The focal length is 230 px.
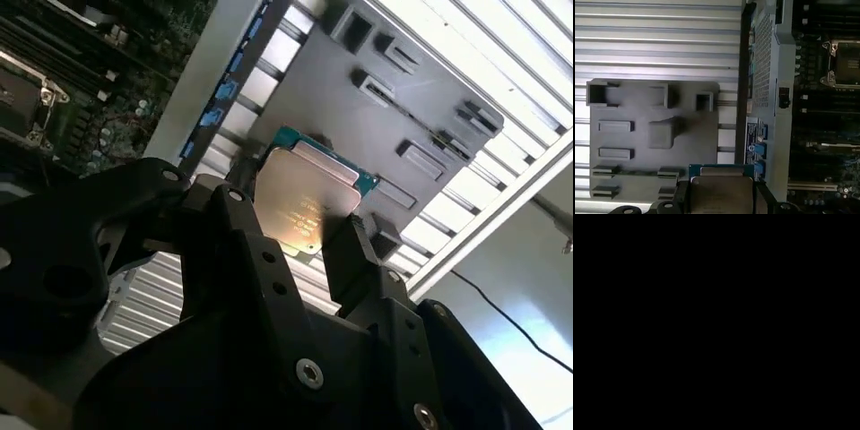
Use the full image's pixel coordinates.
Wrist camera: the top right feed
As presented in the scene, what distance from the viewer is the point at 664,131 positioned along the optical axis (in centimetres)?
24.2

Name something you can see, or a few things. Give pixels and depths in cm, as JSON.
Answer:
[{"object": "small flat square silver-grey cpu", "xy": [720, 206], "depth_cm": 15.2}]

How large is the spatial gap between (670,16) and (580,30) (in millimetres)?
155

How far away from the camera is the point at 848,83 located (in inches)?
14.73

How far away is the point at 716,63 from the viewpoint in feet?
1.277

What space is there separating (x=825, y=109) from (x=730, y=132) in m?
0.155

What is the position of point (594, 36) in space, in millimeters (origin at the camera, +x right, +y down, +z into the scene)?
(-211, -121, 382)

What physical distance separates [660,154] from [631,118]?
0.080 metres

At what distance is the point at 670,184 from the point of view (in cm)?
37.6

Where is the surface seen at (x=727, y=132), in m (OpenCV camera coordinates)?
(0.017, 0.044, 0.390)

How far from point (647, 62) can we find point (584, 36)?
0.118 m

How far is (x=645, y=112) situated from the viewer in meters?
0.378

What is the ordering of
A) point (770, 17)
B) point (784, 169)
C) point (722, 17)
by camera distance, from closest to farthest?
point (784, 169) → point (770, 17) → point (722, 17)

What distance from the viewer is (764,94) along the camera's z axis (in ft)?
0.861

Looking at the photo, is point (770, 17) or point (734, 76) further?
point (734, 76)

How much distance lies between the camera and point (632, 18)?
0.384 meters

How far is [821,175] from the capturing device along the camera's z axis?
37.1 centimetres

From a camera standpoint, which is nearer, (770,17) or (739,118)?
(770,17)
